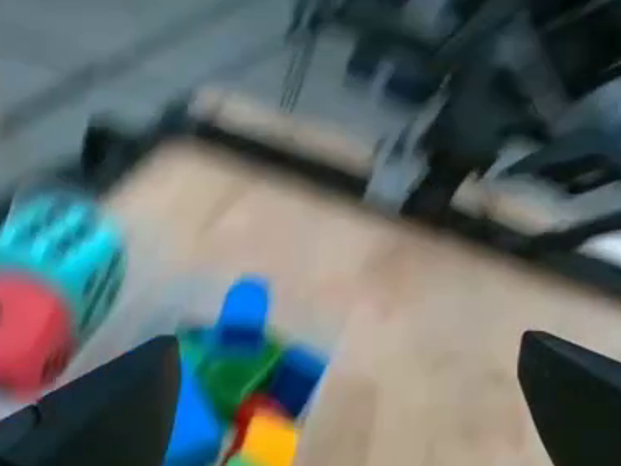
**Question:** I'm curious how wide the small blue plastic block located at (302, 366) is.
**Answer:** ~3 cm.

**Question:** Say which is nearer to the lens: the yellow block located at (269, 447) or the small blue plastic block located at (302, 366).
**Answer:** The yellow block.

